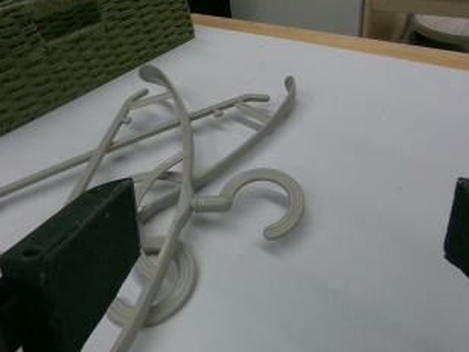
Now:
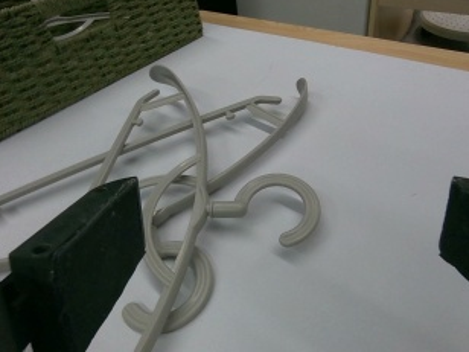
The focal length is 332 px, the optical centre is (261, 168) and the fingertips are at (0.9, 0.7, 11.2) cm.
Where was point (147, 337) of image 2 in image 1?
[127, 330]
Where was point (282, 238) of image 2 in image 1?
[266, 231]
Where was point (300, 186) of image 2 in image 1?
[285, 181]
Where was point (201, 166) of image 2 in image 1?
[187, 163]
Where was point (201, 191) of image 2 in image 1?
[187, 186]
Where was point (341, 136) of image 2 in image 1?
[329, 132]
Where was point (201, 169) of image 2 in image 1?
[187, 166]
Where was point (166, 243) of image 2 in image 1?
[151, 238]
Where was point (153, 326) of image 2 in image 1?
[133, 320]
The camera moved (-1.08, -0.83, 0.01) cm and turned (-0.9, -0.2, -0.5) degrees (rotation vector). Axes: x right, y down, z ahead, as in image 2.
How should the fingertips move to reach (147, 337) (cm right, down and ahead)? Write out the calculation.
In image 1: (127, 330)
Lens distortion: small
Without the rotation = (127, 330) rotated by (0.9, 0.2, 0.5) degrees = (128, 322)
Parallax in x = 128 − 147 = -19 px
Pixels from centre = 128 − 261 = -133 px
Depth = (focal length × move right − pixels from centre × move ahead) ÷ parallax = (332 × (-1.08) − (-133) × 0.01) ÷ (-19) = (-358.56 − (-1.33)) ÷ (-19) = -357.23 ÷ (-19) = 18.8 cm
Right of the camera = (x − centre x) × depth ÷ focal length = (147 − 261) × 18.8 ÷ 332 = -6.5 cm
Down from the camera = (y − centre y) × depth ÷ focal length = (337 − 168) × 18.8 ÷ 332 = 9.6 cm
Offset = (right, down, depth) − fingertips = (-6.5, 9.6, 18.8) − (0.9, 0.7, 11.2) = (-7.4, 8.9, 7.6) cm
Between the fingers? no
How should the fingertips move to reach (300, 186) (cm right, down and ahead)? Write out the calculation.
In image 1: (285, 181)
Lens distortion: small
Without the rotation = (285, 181) rotated by (0.9, 0.2, 0.5) degrees = (286, 176)
Parallax in x = 286 − 300 = -14 px
Pixels from centre = 286 − 261 = 25 px
Depth = (focal length × move right − pixels from centre × move ahead) ÷ parallax = (332 × (-1.08) − 25 × 0.01) ÷ (-14) = (-358.56 − 0.25) ÷ (-14) = -358.81 ÷ (-14) = 25.6 cm
Right of the camera = (x − centre x) × depth ÷ focal length = (300 − 261) × 25.6 ÷ 332 = 3.0 cm
Down from the camera = (y − centre y) × depth ÷ focal length = (186 − 168) × 25.6 ÷ 332 = 1.4 cm
Offset = (right, down, depth) − fingertips = (3.0, 1.4, 25.6) − (0.9, 0.7, 11.2) = (2.1, 0.7, 14.4) cm
Between the fingers? no
